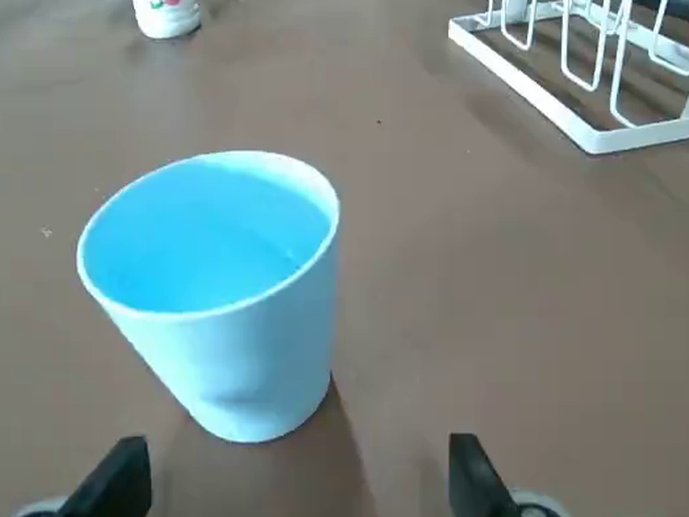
Question: How far is the blue cup at [205, 258] from where the fingertips are? Reply in plain English.
Answer: Approximately 8 cm.

